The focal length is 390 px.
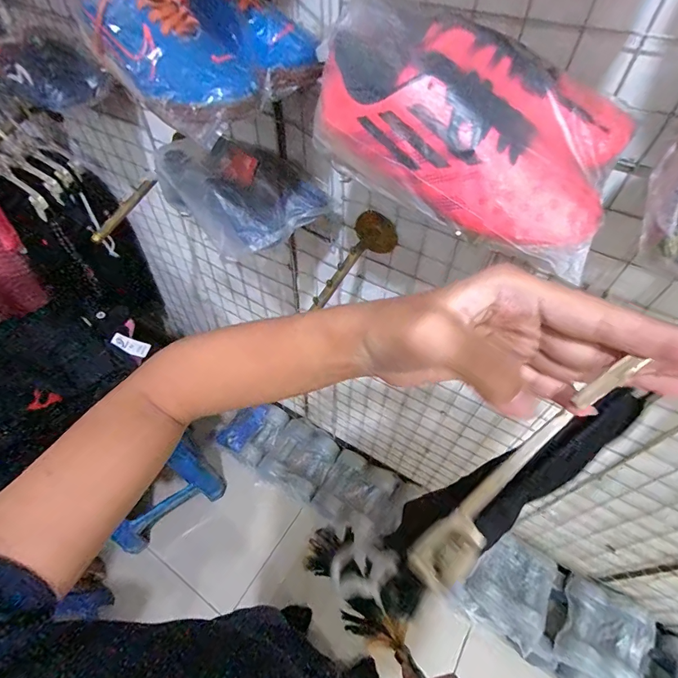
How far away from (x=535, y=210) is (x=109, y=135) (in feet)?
3.095

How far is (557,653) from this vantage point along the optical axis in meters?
0.960

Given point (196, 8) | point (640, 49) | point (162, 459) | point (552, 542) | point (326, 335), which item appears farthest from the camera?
point (552, 542)

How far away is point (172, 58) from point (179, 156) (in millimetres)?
206

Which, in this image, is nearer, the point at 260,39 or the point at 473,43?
the point at 473,43

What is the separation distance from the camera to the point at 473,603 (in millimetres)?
1081

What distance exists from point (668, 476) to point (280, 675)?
0.699m

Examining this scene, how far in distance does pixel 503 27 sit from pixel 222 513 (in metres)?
1.426

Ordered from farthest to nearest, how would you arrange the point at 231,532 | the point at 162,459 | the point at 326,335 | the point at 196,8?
the point at 231,532 > the point at 196,8 > the point at 162,459 > the point at 326,335

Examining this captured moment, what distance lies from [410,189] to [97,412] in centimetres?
30.3

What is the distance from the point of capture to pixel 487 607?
104.0cm

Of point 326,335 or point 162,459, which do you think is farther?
point 162,459

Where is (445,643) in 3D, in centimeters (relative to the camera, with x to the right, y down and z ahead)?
(30.6, 87.5, 110.5)

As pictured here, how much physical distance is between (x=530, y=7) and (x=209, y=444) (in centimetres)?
132.5

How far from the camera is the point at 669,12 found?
0.307 metres

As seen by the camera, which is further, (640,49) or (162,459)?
(640,49)

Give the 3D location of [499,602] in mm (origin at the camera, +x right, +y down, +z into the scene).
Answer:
(429, 702, 1027)

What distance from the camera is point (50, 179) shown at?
0.867 metres

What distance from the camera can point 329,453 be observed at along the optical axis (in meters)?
1.357

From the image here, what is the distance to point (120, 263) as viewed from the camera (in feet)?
3.761

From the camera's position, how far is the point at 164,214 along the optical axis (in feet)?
3.109

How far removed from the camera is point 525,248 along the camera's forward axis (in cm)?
29.9

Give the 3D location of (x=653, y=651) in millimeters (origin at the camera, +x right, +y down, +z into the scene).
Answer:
(806, 802, 988)
